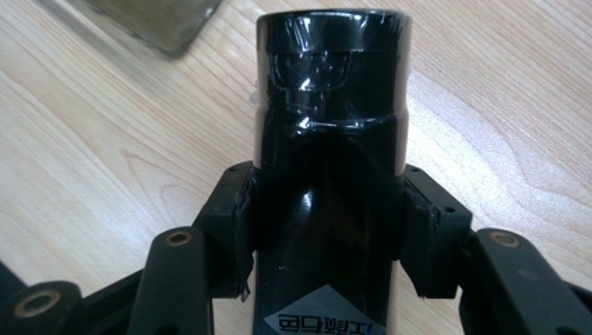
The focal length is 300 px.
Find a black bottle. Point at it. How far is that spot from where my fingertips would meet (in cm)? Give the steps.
Where the fingertips would meet: pixel (319, 184), depth ≈ 11.2 cm
Black bottle: pixel (334, 52), depth ≈ 6.2 cm
Forward = object depth − fingertip depth = 6.2 − 11.2 = -5.0 cm
Right of the fingertips ≈ -0.1 cm
Down from the fingertips ≈ -3.0 cm
Distance = √(forward² + right² + down²) = √((-5.0)² + (-0.1)² + (-3.0)²) = 5.8 cm
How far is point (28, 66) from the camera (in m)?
0.18
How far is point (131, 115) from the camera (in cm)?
17.1
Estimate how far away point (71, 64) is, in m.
0.17
